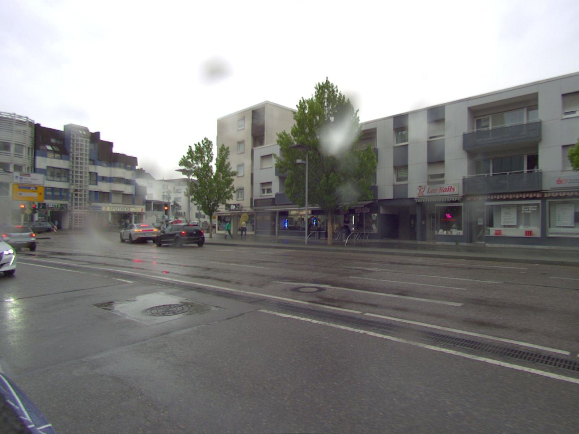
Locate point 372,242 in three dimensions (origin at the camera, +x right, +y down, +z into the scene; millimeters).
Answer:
(6408, 1934, 27667)

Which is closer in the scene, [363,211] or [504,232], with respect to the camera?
[504,232]

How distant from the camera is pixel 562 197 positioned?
745 inches

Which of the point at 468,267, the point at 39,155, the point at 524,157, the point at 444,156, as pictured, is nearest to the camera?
the point at 468,267

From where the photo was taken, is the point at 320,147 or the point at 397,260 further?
the point at 320,147

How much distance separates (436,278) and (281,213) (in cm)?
2357

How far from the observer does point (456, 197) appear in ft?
75.2

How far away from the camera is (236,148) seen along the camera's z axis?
1736 inches

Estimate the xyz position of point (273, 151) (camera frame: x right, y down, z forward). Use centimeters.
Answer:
(-157, -640, 3636)

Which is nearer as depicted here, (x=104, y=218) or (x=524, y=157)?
(x=524, y=157)

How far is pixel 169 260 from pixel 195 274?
17.9ft

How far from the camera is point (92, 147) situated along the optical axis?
6915 centimetres

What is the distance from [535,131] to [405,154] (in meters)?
8.02

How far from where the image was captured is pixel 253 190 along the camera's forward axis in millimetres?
42870

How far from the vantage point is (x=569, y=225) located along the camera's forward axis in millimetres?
19085

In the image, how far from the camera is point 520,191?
20.0 meters

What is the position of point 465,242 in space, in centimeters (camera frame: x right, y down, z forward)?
(1120, 160, 2264)

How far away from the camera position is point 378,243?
27393 millimetres

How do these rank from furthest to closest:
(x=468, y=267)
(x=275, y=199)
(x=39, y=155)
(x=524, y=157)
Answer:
(x=39, y=155), (x=275, y=199), (x=524, y=157), (x=468, y=267)

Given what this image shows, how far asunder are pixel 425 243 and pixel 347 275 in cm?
1683

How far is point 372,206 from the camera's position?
90.9 feet

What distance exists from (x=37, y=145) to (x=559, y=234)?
71.7 metres

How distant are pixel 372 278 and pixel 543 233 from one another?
50.7 ft
